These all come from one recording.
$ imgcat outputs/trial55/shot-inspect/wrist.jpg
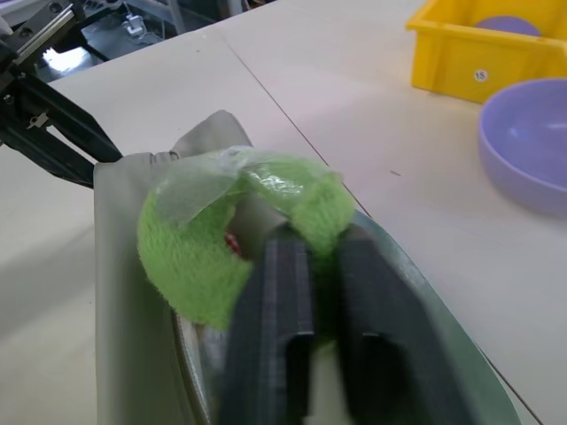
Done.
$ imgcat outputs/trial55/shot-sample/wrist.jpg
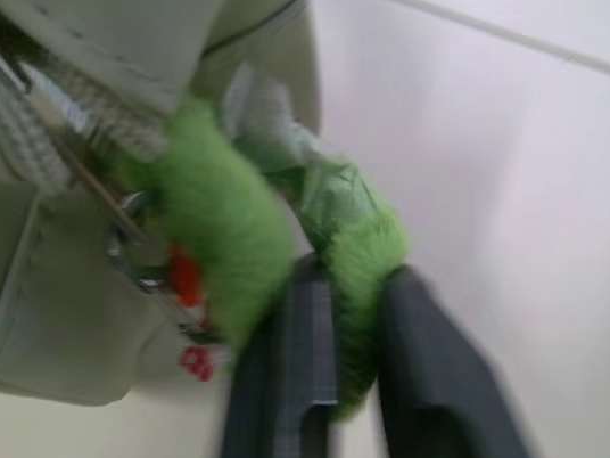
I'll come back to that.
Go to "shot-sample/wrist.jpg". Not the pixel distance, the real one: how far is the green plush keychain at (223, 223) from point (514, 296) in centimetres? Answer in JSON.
{"answer_cm": 10.1}
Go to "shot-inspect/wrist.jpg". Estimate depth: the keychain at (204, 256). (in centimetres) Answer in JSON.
{"answer_cm": 10.1}
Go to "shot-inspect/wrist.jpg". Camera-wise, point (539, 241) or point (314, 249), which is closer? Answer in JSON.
{"answer": "point (314, 249)"}
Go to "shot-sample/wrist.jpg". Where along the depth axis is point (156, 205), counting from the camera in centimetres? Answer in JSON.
{"answer_cm": 7.5}
